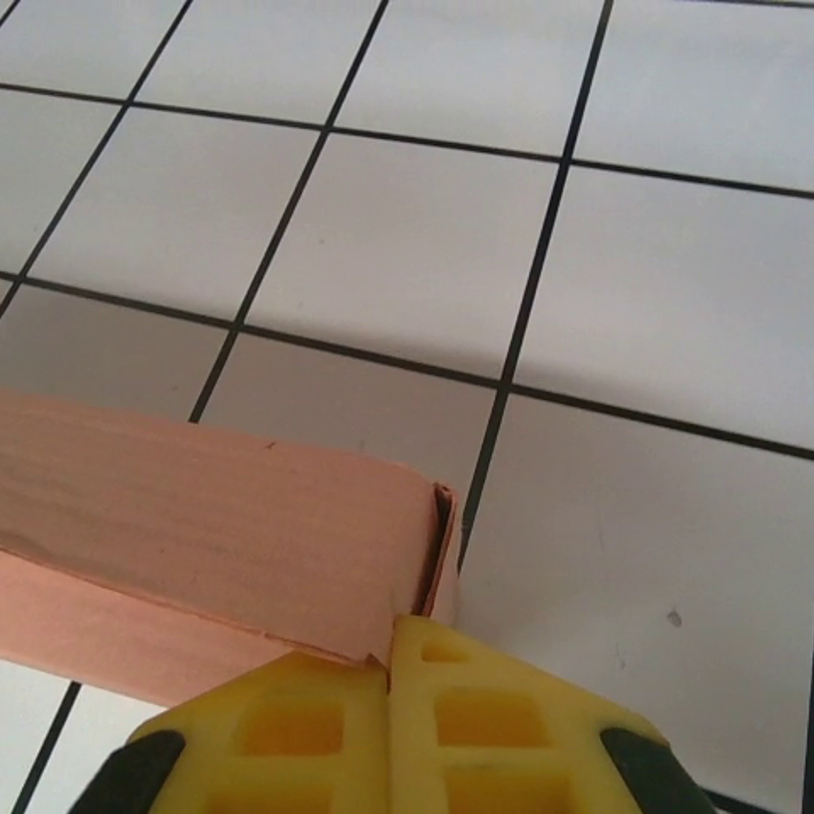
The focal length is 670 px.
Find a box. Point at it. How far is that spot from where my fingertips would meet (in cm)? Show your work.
Where the fingertips would meet: pixel (387, 661), depth ≈ 9.3 cm
Box: pixel (144, 558), depth ≈ 9.2 cm
Forward = object depth - fingertip depth = 9.2 - 9.3 = -0.1 cm
Right of the fingertips ≈ -3.3 cm
Down from the fingertips ≈ -1.4 cm
Total distance = √(forward² + right² + down²) = √((-0.1)² + (-3.3)² + (-1.4)²) = 3.6 cm
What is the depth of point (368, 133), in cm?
27.8
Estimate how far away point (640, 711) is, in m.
0.178
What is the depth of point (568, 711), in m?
0.066
